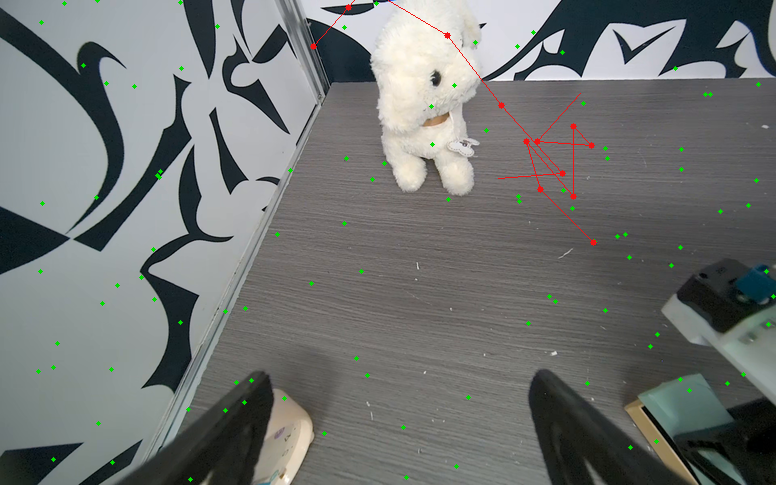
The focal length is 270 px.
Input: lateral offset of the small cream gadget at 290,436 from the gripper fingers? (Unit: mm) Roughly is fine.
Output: 97 mm to the left
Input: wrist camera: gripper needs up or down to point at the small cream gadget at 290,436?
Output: down
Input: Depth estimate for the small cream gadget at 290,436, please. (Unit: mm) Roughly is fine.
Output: 249 mm
